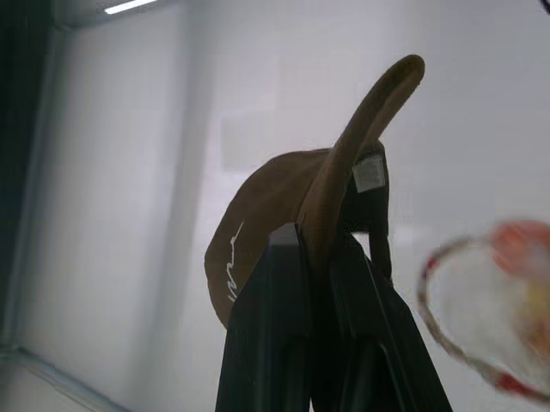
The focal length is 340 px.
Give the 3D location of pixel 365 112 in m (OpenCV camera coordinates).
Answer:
(0.021, -0.022, 0.079)

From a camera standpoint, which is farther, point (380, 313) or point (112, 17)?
point (112, 17)

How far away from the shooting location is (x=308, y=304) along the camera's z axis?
6.2cm

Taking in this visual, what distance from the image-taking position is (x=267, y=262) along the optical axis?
0.235 ft

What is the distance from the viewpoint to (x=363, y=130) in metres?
0.078

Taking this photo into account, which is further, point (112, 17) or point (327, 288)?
point (112, 17)

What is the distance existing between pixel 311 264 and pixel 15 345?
1.201 meters

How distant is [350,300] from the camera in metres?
0.065

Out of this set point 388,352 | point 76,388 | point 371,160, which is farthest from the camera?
point 76,388

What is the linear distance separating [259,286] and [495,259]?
0.423 meters

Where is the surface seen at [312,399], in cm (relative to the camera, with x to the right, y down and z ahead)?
(0.7, 3.7, 6.4)

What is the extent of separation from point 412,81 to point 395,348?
6.4 centimetres

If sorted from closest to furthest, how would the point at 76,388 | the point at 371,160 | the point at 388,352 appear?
the point at 388,352, the point at 371,160, the point at 76,388

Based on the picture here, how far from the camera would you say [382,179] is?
4.70 inches

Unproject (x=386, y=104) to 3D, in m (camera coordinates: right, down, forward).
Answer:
(0.027, -0.025, 0.081)

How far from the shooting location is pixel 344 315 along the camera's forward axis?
0.063 metres

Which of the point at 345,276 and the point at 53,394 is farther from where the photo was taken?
the point at 53,394

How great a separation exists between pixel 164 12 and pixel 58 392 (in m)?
0.967

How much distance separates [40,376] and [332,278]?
1094mm

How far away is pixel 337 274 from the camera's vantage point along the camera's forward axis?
7.1 cm

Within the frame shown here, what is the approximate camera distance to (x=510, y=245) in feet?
1.286

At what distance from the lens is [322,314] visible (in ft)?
0.223
